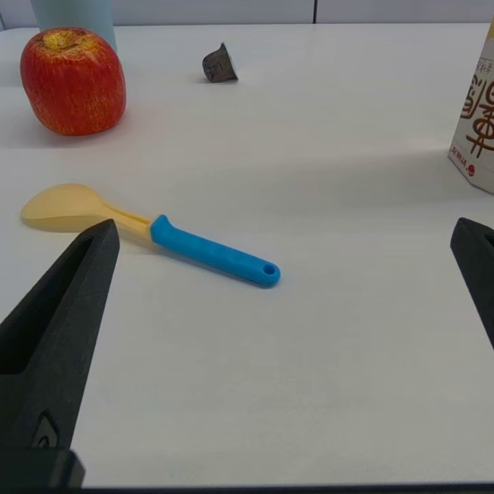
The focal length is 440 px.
The apple: how wide? A rough figure will do.
0.07 m
How far away does the apple sit from the point where this was shot? A rough figure will do.
0.32 m
